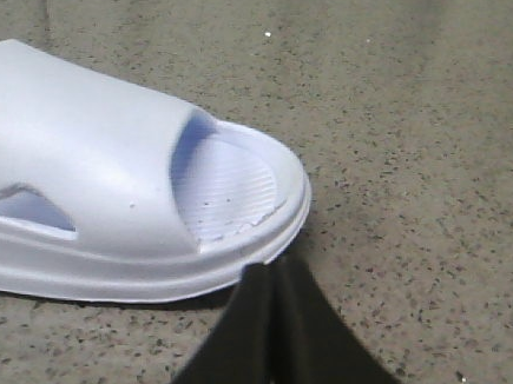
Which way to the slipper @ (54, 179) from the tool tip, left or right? Left.
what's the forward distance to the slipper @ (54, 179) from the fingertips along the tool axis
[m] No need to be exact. 0.06 m.
